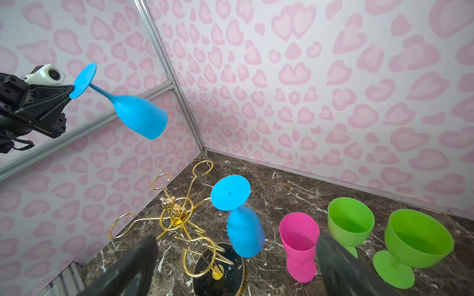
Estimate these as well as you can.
Relative to the gripper, which way, right or left in the camera view, is the pink cup near (298, 226)'s sideways misalignment?
right
If I crop the image to keep only what lies left of the gripper, will the pink cup near (298, 226) still be in the crop?
no
